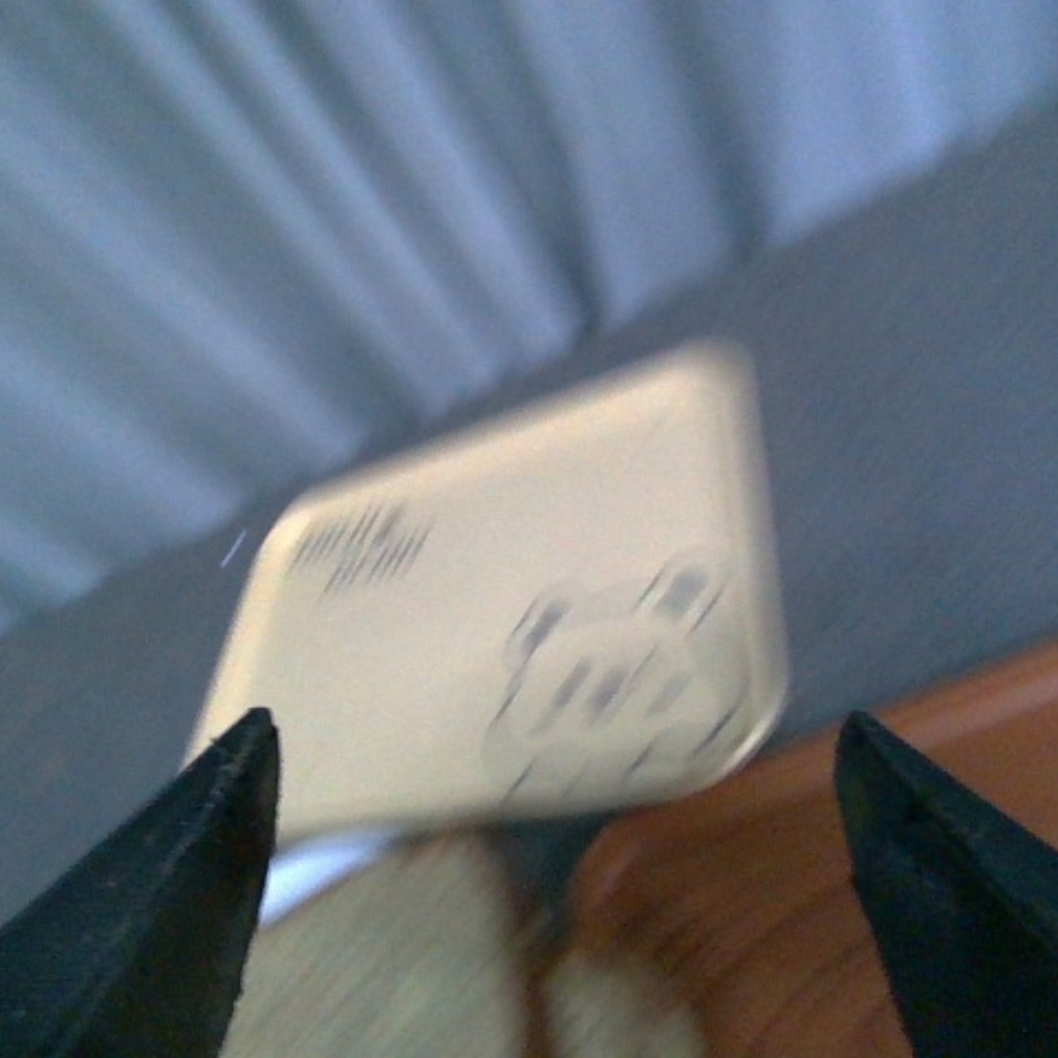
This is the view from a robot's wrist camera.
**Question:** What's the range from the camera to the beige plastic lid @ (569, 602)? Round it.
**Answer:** approximately 0.40 metres

